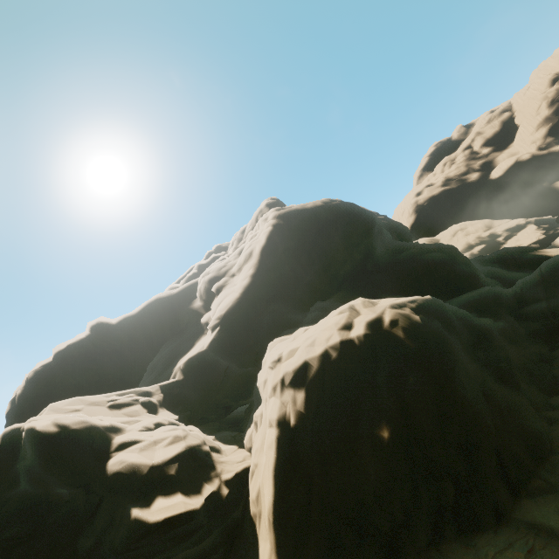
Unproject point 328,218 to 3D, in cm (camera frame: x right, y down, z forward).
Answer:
(508, -624, 2875)

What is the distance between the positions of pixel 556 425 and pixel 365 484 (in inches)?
272

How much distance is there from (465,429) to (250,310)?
49.0 feet

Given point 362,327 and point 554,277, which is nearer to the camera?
point 362,327

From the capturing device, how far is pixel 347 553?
771cm

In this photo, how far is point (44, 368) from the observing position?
32.0m

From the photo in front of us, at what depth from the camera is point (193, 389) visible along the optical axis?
18.9 meters

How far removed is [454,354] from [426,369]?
1.19 m

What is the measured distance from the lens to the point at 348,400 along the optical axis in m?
9.67

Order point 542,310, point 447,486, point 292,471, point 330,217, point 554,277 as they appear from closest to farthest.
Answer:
point 447,486, point 292,471, point 542,310, point 554,277, point 330,217

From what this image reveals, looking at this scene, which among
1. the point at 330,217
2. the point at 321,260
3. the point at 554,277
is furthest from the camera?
the point at 330,217

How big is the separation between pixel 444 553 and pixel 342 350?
5834 millimetres

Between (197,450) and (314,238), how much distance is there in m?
19.7

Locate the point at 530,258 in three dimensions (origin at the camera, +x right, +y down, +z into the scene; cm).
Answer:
(2700, -230, 3005)

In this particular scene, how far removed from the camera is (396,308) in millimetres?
11734

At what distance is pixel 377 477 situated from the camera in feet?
25.2

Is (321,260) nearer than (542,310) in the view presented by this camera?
No

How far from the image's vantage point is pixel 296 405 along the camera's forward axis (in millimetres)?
10273

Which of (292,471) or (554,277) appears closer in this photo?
(292,471)

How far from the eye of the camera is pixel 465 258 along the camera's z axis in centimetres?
2334

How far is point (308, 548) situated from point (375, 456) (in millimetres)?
3079

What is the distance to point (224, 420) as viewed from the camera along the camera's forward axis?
18.6m

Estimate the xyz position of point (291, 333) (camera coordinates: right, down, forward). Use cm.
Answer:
(69, 314, 1633)
